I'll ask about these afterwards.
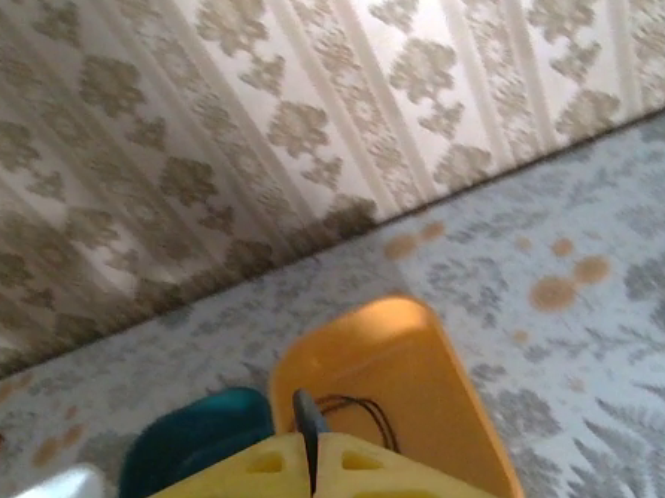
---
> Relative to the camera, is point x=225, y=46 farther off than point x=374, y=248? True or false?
False.
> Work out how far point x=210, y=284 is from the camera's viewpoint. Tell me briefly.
Approximately 30.0 inches.
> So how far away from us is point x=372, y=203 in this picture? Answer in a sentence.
The depth is 27.3 inches.
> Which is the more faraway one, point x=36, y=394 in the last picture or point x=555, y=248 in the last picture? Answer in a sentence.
It's point x=36, y=394 in the last picture.
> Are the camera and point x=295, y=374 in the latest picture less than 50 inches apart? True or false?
True.
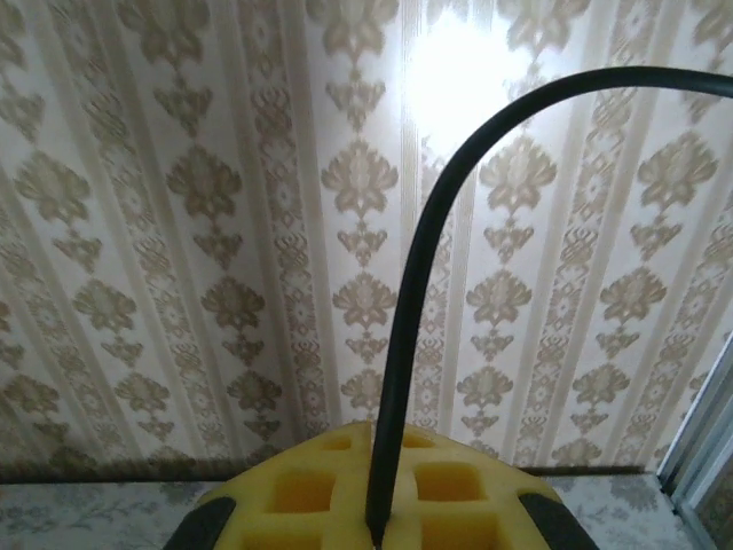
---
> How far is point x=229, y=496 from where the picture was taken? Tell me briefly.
Close to 2.5 inches.
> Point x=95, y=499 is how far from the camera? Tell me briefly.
Approximately 23.7 inches.
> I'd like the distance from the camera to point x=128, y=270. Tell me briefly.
Roughly 17.9 inches from the viewpoint.
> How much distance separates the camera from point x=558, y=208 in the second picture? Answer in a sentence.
It's 16.3 inches away.
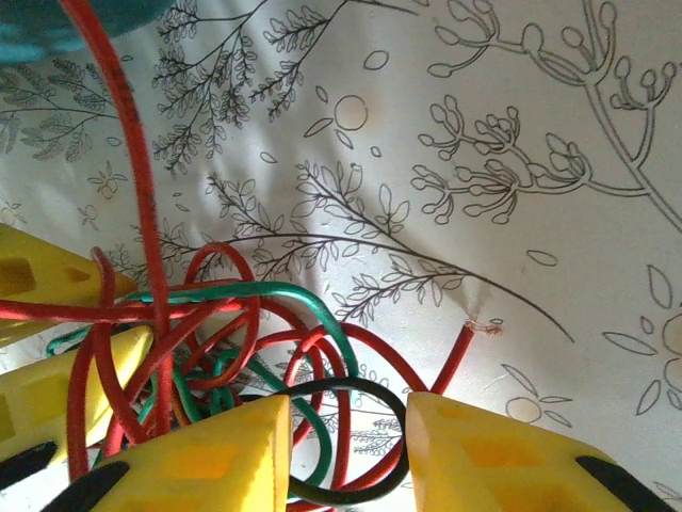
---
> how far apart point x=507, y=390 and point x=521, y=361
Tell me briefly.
0.4 inches
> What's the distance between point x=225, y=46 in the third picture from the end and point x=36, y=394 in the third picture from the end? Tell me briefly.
Somewhere around 21.7 inches.
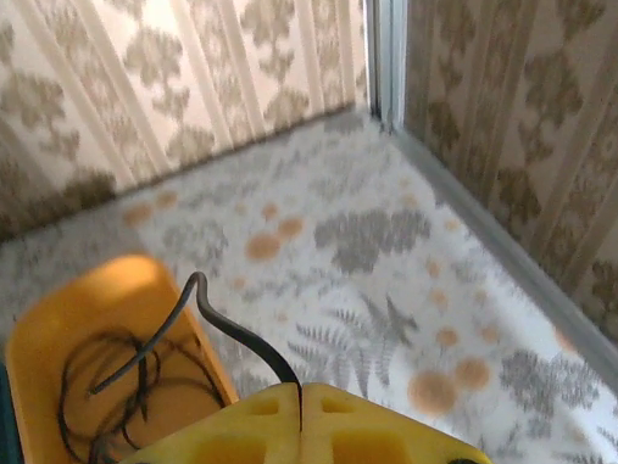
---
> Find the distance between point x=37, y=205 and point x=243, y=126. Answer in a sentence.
It's about 11.3 inches.
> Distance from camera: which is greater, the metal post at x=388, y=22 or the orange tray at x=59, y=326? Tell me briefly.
Probably the metal post.
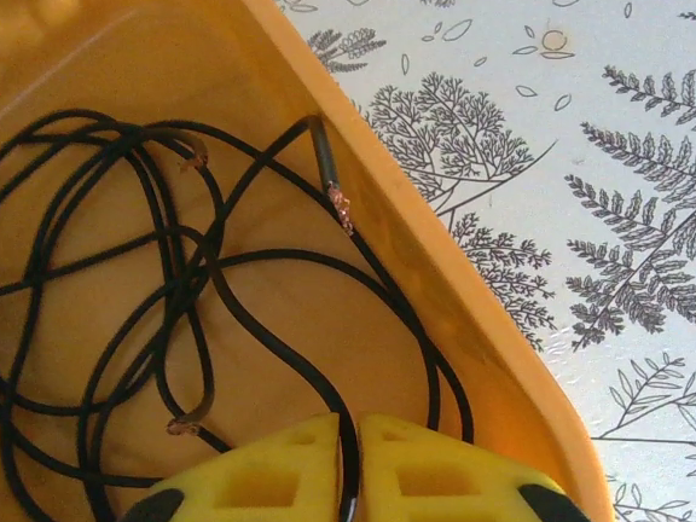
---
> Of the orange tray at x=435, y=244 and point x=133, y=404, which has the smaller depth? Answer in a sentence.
The orange tray at x=435, y=244 is nearer.
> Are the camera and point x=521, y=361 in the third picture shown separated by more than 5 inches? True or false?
False.
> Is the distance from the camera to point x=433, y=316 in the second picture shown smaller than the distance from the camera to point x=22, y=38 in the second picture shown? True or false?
False.
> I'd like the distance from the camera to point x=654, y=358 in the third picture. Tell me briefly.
3.7 inches, roughly.
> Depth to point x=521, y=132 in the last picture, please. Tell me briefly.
6.1 inches or so.
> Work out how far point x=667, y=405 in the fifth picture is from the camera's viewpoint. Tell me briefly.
About 5.5 inches from the camera.
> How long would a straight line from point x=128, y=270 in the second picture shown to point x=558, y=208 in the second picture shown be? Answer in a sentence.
The distance is about 16.9 inches.
